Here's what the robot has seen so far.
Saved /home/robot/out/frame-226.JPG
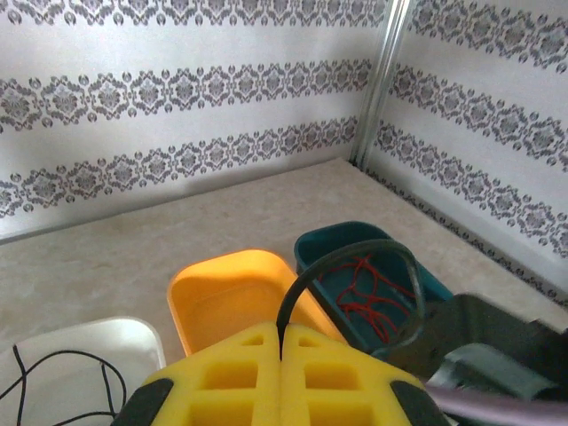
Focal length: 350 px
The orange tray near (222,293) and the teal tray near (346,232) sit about 220 mm from each other.
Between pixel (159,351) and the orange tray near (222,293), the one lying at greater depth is the orange tray near (222,293).
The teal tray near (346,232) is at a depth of 571 mm.
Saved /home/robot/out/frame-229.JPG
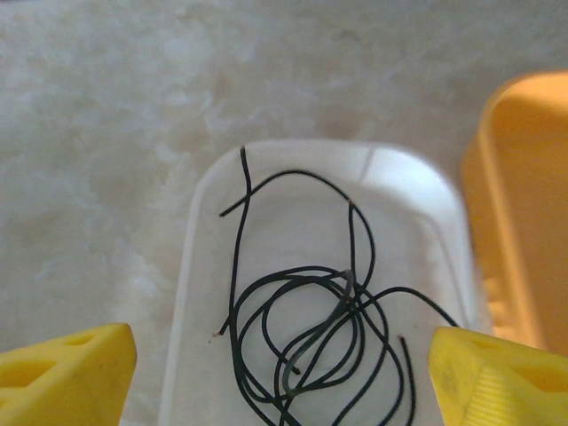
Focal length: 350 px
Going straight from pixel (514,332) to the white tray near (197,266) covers 212 mm.
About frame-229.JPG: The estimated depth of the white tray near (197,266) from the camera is 269 mm.
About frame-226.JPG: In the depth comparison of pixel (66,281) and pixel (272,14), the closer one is pixel (66,281).
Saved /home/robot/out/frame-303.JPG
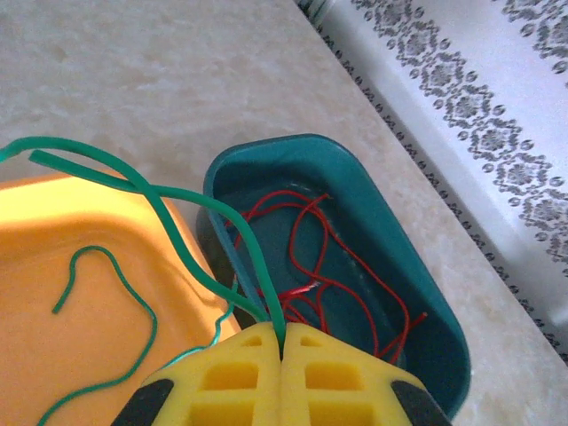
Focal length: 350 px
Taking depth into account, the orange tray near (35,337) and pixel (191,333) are 90 mm apart.
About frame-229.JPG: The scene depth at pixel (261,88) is 319 mm.
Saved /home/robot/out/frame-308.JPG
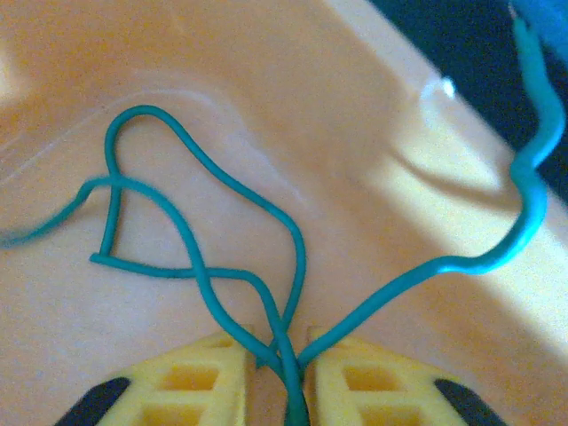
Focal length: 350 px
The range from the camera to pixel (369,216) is 98 mm.
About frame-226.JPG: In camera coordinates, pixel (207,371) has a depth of 69 mm.
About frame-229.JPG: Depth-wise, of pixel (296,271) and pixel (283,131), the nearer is pixel (296,271).
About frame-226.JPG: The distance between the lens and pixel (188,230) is 610 mm.
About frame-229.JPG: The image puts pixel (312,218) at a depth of 270 mm.
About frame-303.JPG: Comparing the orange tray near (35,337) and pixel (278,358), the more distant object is the orange tray near (35,337).
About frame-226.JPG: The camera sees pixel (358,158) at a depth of 911 mm.
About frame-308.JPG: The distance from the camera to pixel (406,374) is 65 mm.
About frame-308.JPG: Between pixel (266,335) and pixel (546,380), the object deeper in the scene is pixel (266,335).
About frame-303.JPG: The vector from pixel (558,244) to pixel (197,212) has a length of 489 mm.
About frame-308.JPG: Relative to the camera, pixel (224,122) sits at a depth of 113 mm.
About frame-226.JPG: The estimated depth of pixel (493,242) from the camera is 697 mm.
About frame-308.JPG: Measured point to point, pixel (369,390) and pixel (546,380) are 47 mm apart.
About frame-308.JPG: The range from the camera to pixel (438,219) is 71 mm.
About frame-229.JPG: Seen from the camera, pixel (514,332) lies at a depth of 200 mm.
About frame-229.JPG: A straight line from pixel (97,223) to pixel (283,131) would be 174 mm long.
